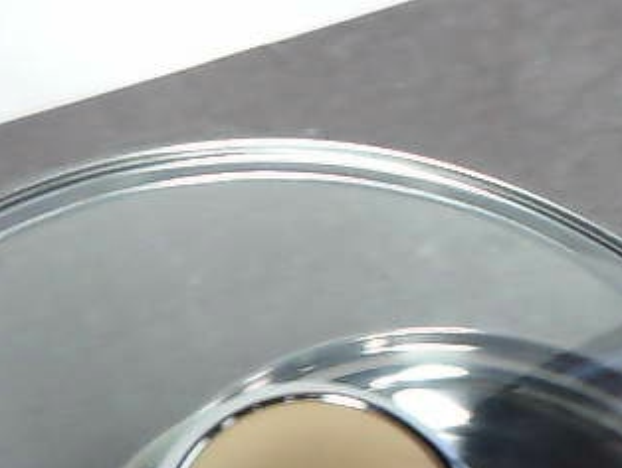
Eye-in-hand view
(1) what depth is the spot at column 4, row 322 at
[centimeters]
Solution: 16.7 centimeters
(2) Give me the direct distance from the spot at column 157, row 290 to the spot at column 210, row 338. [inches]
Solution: 0.6 inches
